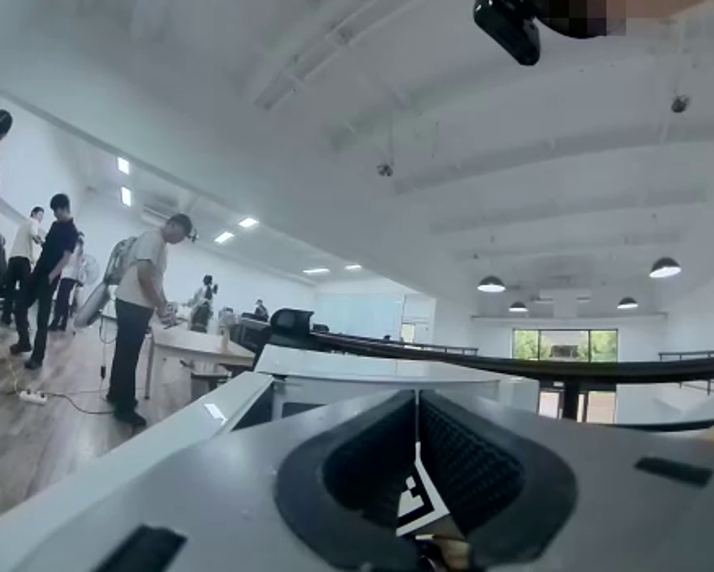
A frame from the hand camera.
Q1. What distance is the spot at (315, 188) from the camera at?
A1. Roughly 3.30 meters.

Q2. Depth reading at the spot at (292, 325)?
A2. Roughly 1.58 meters.

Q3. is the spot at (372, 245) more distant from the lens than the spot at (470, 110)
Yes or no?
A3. Yes.

